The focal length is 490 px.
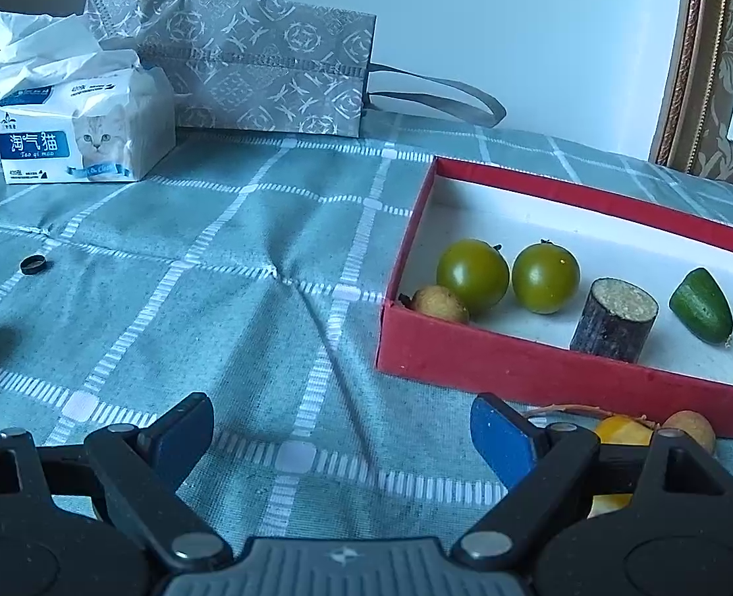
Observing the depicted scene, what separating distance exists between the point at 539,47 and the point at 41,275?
2.230 ft

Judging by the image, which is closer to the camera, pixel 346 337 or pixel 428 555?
pixel 428 555

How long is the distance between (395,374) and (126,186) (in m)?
0.250

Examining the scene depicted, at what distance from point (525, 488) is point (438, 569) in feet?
0.084

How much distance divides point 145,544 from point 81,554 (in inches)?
0.42

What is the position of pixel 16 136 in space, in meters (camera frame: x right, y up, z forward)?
(-0.266, 0.122, 0.292)

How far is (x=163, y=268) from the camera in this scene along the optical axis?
0.239 meters

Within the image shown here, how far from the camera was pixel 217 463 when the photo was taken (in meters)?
0.154

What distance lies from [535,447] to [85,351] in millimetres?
179

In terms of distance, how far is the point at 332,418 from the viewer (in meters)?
0.176

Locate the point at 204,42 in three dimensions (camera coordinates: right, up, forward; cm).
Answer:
(-14.6, 23.2, 38.8)

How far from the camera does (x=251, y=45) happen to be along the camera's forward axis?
39.2cm

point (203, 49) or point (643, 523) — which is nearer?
point (643, 523)

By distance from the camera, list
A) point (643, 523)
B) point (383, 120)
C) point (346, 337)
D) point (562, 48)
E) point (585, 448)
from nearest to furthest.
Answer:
1. point (643, 523)
2. point (585, 448)
3. point (346, 337)
4. point (383, 120)
5. point (562, 48)

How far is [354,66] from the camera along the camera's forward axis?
409mm

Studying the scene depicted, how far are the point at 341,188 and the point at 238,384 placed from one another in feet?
0.646

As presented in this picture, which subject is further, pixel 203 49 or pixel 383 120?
pixel 383 120

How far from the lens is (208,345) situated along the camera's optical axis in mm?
200

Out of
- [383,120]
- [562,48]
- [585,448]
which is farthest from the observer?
[562,48]

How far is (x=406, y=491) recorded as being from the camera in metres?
0.155

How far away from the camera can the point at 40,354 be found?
0.592 ft

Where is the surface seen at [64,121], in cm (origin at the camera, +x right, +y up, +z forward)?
(-21.4, 12.4, 28.7)

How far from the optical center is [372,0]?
24.07 inches
